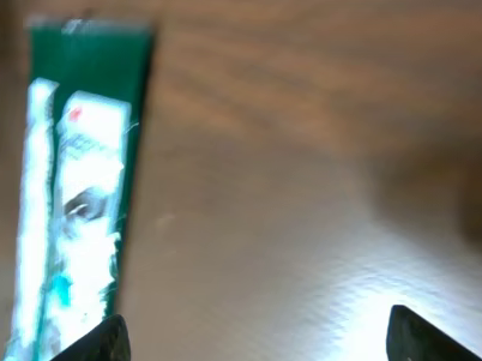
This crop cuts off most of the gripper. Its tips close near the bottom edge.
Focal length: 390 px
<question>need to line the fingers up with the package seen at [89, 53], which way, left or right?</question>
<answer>left</answer>
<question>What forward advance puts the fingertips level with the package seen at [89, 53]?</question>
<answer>18.1 cm</answer>
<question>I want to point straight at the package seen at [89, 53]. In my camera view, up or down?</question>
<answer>up</answer>
